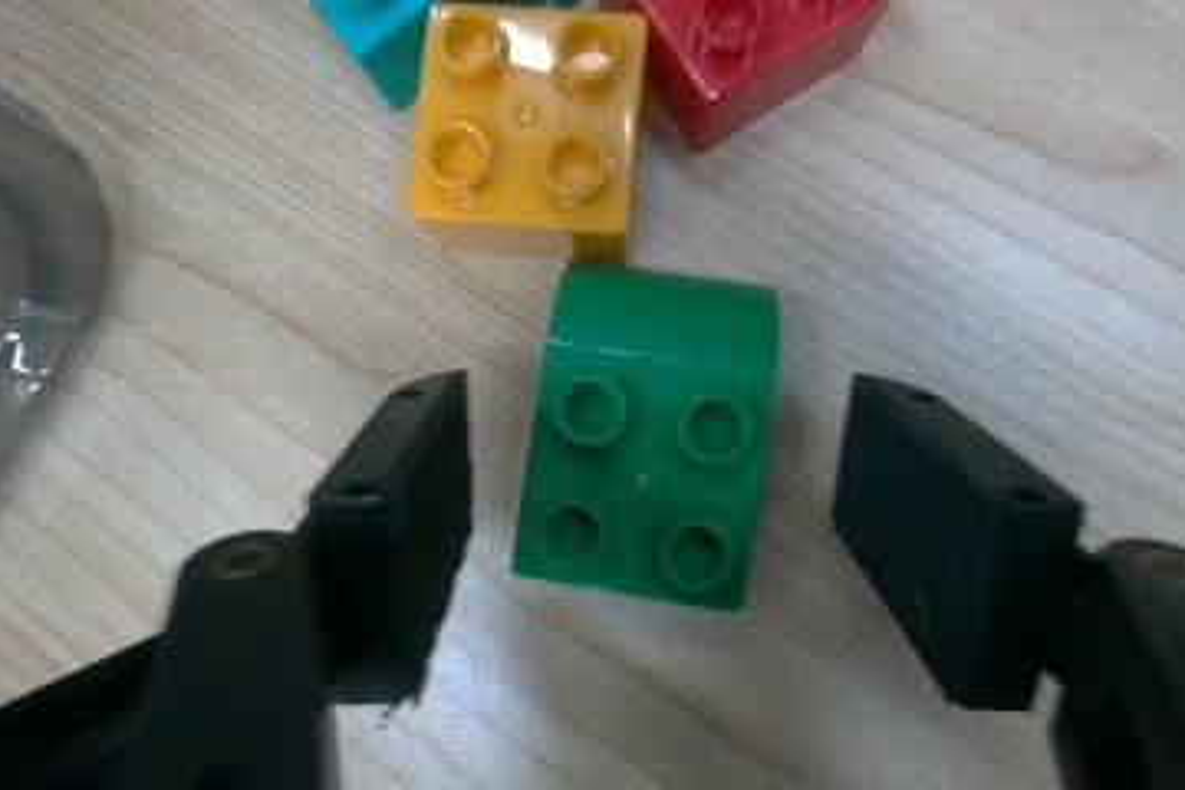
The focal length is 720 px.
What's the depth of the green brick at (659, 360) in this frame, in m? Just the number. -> 0.097
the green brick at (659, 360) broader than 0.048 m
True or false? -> false
